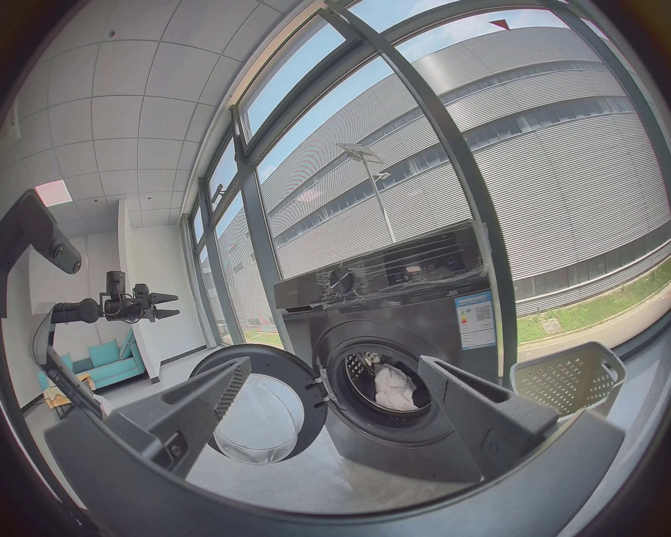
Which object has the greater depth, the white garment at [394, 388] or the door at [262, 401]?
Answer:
white garment
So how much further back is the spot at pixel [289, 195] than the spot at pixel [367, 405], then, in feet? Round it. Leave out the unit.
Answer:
3
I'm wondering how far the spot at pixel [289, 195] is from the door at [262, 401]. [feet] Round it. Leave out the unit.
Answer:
4
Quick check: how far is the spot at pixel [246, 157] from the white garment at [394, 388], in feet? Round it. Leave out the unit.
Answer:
7
